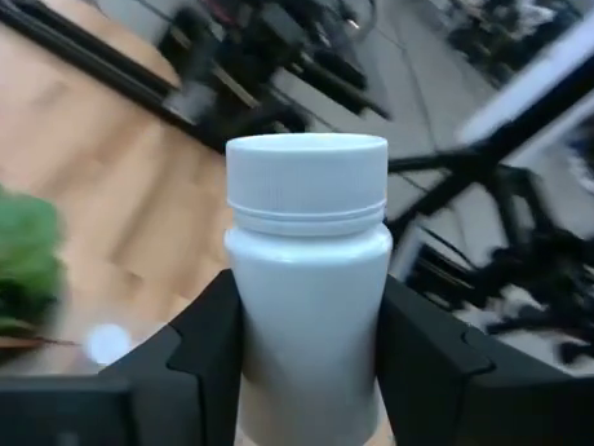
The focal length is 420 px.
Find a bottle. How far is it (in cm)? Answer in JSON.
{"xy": [307, 241], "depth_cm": 8.1}
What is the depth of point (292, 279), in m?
0.080
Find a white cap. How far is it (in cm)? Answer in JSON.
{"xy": [305, 179], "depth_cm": 7.7}
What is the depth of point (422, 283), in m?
0.938
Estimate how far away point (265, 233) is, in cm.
8.3
